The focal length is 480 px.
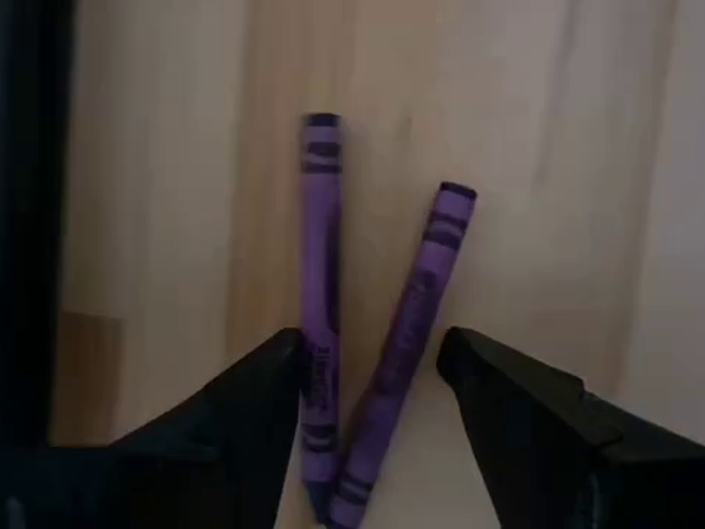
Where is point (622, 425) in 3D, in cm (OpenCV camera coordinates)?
(3.6, 2.1, 6.3)

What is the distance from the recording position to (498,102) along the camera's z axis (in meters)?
0.095

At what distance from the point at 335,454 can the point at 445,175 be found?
0.062 m

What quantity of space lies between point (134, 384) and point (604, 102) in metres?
0.113

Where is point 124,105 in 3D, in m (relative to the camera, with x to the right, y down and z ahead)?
(-0.046, -0.032, 0.095)

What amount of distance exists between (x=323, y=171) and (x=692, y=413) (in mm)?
91

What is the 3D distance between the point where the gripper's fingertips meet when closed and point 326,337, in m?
0.021

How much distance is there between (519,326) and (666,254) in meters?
0.033

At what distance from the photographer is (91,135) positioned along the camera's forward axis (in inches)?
3.78

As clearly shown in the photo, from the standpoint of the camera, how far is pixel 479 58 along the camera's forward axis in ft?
0.309

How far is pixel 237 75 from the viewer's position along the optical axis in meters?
0.095

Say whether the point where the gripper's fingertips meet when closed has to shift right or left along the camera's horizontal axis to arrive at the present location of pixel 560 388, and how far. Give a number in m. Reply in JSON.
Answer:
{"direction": "right", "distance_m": 0.024}

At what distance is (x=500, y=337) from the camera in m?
0.098

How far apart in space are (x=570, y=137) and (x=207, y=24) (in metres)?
0.076

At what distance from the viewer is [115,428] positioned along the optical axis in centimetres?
10.1

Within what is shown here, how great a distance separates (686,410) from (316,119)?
0.097 m

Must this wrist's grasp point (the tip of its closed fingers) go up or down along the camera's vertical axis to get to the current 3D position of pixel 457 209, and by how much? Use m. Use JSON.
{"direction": "up", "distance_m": 0.031}

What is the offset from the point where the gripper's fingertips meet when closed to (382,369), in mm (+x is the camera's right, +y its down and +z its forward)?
(-3, 1, -13)

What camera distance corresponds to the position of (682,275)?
3.82 inches

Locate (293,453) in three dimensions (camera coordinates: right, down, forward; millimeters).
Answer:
(-13, 40, 101)

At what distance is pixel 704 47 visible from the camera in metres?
0.094

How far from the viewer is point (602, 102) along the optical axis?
9.5 centimetres
